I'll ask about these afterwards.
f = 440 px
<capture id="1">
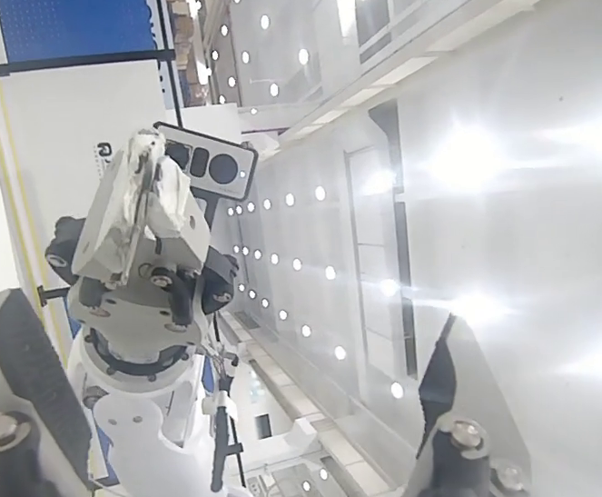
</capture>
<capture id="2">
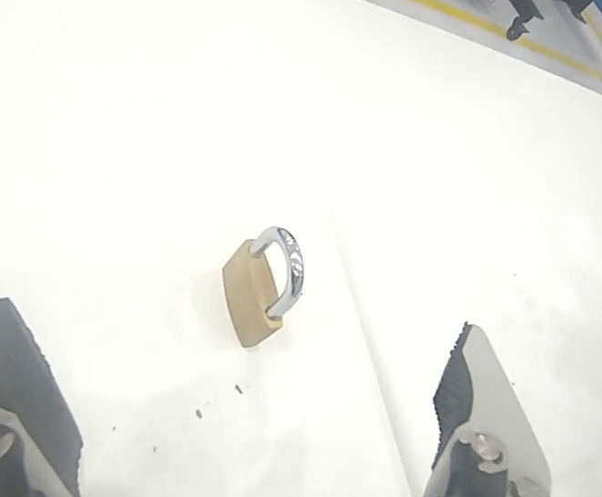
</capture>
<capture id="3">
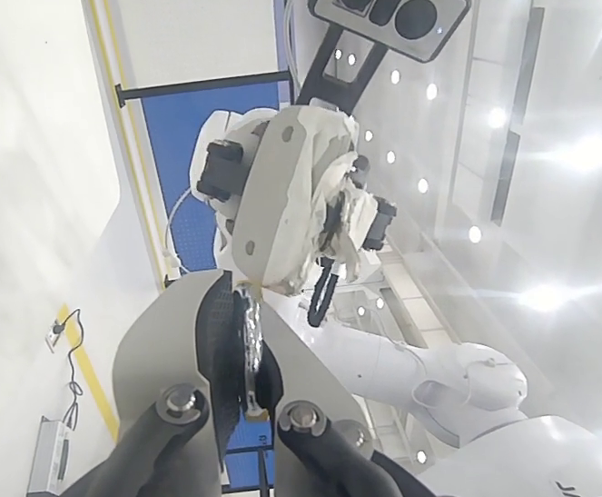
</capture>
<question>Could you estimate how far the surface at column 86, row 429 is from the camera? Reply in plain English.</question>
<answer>About 1.75 m from the camera.</answer>
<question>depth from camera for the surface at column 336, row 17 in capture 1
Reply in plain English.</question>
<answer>Close to 5.47 m.</answer>
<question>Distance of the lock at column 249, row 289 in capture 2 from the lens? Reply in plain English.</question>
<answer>Depth: 0.20 m.</answer>
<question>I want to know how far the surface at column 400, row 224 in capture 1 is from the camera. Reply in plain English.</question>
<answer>The depth is 5.52 m.</answer>
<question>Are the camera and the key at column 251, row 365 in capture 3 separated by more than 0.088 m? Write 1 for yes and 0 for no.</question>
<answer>1</answer>
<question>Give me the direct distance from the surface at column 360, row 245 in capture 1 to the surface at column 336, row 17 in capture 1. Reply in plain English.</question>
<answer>Looks like 2.72 m.</answer>
